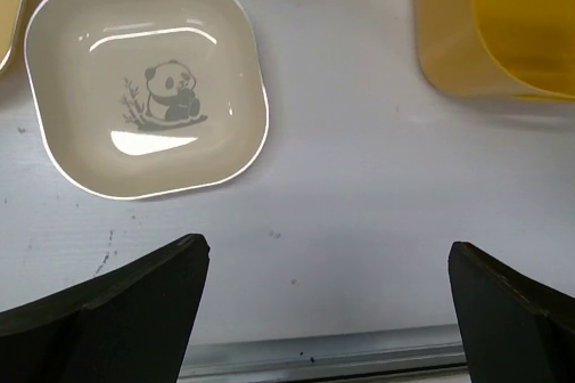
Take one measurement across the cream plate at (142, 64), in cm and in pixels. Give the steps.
Real span ~ 15.2 cm
Edge pixels: (35, 103), (257, 62)
Span in the image = sqrt((257 - 35)**2 + (103 - 62)**2) = 226 px
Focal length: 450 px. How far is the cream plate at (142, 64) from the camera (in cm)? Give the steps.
Distance = focal length * real span / span in the image = 450 * 15.2 / 226 = 30.3 cm
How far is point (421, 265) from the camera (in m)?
0.378
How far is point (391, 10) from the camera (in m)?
0.362
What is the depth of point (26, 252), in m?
0.310
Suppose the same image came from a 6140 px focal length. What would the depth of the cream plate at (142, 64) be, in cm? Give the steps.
Distance = focal length * real span / span in the image = 6140 * 15.2 / 226 = 413.0 cm
